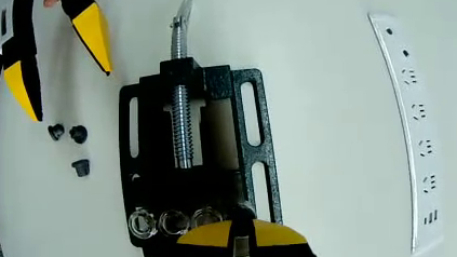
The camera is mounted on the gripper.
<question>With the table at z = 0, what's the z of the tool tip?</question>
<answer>2.4 inches</answer>
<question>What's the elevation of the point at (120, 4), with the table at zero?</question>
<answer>0.0 inches</answer>
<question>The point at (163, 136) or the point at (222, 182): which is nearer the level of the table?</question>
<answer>The point at (163, 136)</answer>
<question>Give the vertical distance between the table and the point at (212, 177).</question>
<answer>1.7 inches</answer>
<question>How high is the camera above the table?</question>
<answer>7.8 inches</answer>
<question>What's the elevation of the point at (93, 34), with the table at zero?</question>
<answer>3.6 inches</answer>
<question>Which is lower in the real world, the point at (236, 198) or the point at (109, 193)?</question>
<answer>The point at (109, 193)</answer>
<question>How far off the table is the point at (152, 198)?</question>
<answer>1.8 inches</answer>
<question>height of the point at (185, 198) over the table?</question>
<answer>1.8 inches</answer>
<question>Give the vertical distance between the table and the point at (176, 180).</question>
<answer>1.8 inches</answer>
